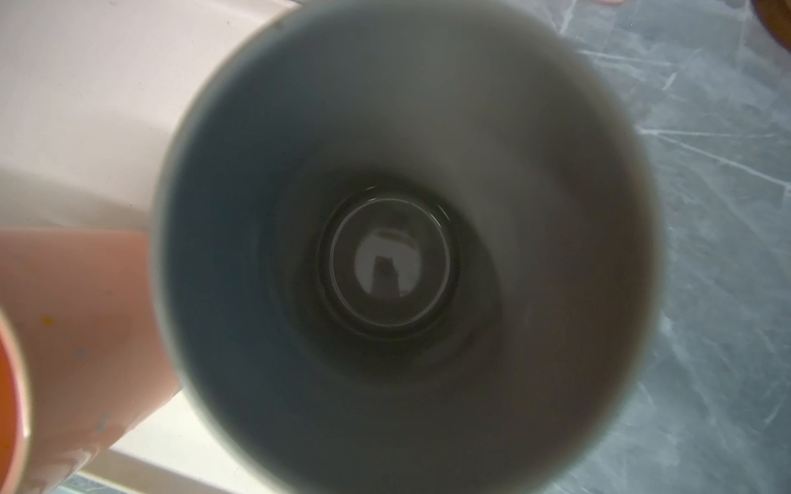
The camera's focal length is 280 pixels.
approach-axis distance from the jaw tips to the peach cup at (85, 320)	7mm
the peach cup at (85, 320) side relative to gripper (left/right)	left
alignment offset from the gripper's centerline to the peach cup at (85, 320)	94mm to the left; 26mm up
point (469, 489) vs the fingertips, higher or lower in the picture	lower
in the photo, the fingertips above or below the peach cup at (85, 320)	below
